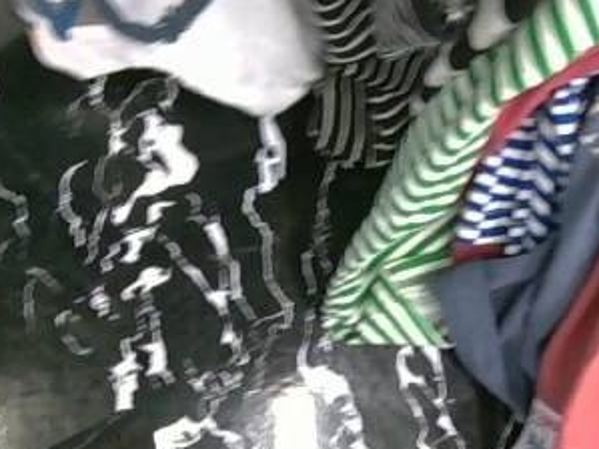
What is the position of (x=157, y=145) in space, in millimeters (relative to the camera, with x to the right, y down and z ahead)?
(-70, -38, 411)

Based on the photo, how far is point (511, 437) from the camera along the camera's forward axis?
0.422 metres

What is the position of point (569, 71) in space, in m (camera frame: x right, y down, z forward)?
(0.110, -0.063, 0.318)

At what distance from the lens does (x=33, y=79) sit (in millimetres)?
404

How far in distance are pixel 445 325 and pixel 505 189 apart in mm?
80

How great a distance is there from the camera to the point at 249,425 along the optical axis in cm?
39.3

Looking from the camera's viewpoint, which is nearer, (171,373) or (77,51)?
(77,51)

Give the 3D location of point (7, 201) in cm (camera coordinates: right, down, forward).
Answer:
(-13.7, -0.9, 39.1)

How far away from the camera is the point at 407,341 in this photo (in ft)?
1.343

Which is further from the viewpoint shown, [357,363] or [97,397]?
[357,363]

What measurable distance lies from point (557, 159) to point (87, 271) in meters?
0.230

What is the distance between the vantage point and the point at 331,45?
1.092ft

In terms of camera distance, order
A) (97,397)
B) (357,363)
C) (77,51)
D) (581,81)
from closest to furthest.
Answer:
(581,81), (77,51), (97,397), (357,363)

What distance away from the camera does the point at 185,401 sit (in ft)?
1.277

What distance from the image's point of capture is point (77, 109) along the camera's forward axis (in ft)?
1.333

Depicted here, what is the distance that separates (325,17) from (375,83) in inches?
3.38

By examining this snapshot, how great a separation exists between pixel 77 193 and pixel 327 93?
0.132m

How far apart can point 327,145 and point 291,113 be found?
0.092 ft

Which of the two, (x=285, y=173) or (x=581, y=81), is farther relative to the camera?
(x=285, y=173)

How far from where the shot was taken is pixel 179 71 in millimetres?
338

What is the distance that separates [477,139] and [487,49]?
33mm

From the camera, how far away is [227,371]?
396 mm

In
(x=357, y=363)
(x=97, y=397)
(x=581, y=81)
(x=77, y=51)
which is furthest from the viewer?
(x=357, y=363)
